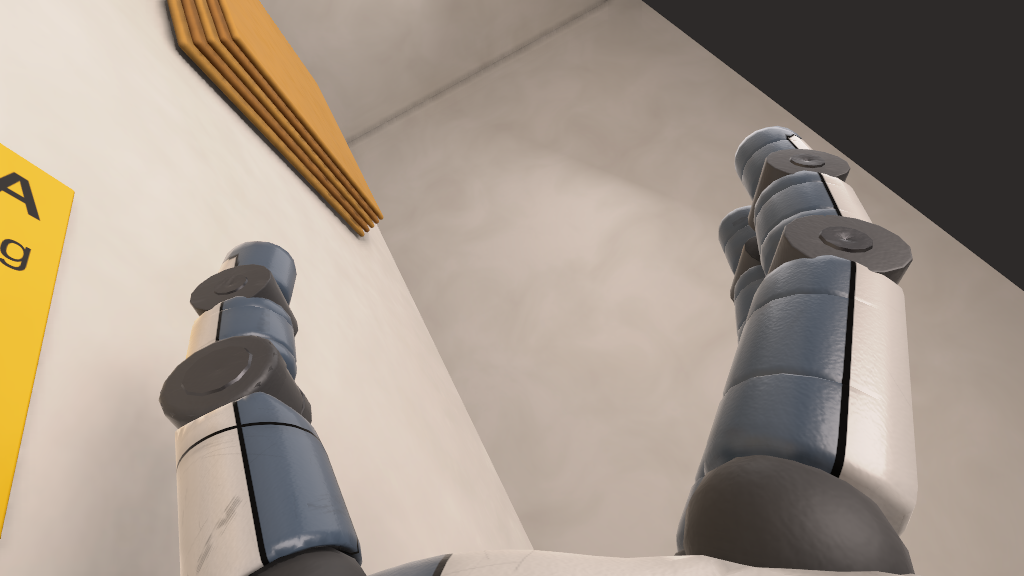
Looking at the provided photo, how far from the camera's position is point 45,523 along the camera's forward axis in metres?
0.108

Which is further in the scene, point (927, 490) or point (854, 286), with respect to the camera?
point (927, 490)

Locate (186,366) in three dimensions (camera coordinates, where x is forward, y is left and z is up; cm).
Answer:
(8.8, 6.7, -1.6)

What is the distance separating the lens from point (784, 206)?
0.084 metres

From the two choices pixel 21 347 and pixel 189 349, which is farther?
pixel 21 347

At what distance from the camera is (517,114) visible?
2.724m

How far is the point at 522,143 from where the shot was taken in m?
2.618

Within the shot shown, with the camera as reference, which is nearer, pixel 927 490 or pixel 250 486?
pixel 250 486

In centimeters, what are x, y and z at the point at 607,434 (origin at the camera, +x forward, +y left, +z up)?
(185.5, -41.1, -63.1)

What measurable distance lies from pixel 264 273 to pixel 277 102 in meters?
0.448

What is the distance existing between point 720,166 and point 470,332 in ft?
5.221

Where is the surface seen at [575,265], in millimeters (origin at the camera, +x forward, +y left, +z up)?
(2215, -327, 116)

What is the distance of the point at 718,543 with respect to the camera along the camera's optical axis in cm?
4.0

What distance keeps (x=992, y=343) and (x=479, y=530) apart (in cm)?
236.5

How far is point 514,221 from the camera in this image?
7.855 feet

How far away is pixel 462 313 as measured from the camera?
87.31 inches

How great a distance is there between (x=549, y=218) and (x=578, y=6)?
1668mm

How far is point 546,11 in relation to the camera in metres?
2.857

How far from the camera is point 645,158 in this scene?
2411 mm

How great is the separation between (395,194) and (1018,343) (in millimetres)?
2990

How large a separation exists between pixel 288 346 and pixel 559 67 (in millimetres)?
3116

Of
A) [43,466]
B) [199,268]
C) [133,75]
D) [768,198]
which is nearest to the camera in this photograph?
[768,198]

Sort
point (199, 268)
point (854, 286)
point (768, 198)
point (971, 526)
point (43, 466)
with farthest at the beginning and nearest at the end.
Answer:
1. point (971, 526)
2. point (199, 268)
3. point (43, 466)
4. point (768, 198)
5. point (854, 286)
